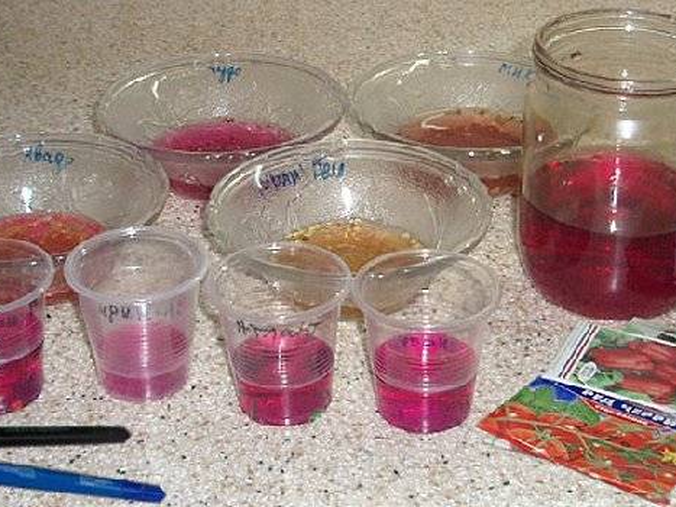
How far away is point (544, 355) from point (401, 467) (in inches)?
6.5

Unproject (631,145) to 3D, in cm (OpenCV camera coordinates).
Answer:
(23, -8, 94)

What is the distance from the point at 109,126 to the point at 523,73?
0.42m

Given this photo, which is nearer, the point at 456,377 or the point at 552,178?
the point at 456,377

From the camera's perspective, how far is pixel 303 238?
1.02 meters

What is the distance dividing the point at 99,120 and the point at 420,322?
466 mm

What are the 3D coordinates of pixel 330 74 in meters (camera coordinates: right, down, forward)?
(-0.01, -0.19, 1.30)

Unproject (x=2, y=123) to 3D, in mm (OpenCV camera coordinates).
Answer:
(-347, -134, 1236)

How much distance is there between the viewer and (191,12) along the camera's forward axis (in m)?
1.49

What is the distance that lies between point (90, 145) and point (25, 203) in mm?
79

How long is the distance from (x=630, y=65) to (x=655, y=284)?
0.71ft

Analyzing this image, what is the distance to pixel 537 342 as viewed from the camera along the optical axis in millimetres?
913

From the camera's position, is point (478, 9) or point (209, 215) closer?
point (209, 215)

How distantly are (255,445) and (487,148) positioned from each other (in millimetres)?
382

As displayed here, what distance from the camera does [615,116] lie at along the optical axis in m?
0.91

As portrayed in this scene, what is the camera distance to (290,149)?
106cm

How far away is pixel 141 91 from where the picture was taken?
121 cm

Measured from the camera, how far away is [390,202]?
106 cm

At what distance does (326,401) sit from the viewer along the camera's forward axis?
2.79 feet

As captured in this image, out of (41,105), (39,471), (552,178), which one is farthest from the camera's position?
(41,105)

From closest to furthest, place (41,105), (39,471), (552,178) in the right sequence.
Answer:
(39,471)
(552,178)
(41,105)

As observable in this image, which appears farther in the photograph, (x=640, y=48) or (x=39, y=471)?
(x=640, y=48)

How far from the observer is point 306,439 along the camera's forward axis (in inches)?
32.3
